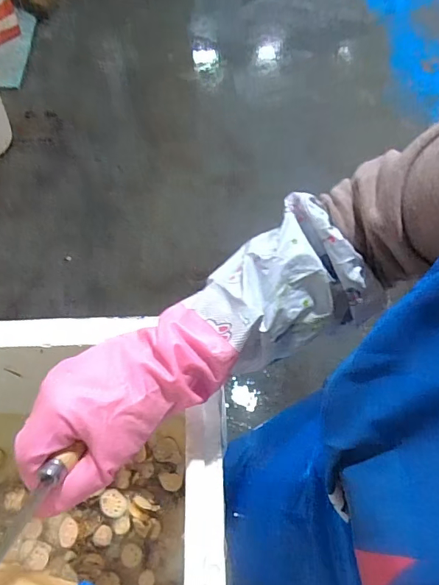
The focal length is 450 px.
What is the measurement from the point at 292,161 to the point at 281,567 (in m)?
1.804

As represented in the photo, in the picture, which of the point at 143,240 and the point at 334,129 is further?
the point at 334,129

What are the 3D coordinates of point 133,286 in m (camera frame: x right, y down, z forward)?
(-0.305, -0.016, 1.596)

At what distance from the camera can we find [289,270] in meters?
0.331

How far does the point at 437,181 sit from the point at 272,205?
181.7 cm

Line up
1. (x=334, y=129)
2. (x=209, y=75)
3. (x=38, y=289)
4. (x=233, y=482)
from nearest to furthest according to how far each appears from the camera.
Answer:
(x=233, y=482) < (x=38, y=289) < (x=334, y=129) < (x=209, y=75)

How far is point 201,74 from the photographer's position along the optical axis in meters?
2.139

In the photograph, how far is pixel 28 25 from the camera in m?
2.203

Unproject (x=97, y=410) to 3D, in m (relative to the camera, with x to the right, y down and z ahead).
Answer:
(-0.082, 0.080, 0.295)

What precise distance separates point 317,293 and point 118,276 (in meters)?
1.337

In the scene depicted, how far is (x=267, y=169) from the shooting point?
199.0 cm

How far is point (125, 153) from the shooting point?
1.919m

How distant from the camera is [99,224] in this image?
1735 millimetres

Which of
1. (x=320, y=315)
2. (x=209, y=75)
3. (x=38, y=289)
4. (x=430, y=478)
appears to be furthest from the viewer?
(x=209, y=75)

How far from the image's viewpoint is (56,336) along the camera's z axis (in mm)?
439

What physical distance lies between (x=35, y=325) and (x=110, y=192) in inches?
60.13

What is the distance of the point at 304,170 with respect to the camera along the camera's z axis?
199.6 cm

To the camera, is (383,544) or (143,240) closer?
(383,544)

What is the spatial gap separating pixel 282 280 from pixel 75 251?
1370mm

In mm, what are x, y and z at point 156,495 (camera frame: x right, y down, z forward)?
(-86, 277, 591)

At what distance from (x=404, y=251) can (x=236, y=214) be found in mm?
1769

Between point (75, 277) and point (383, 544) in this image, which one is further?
point (75, 277)

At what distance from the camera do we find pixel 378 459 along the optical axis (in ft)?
0.762
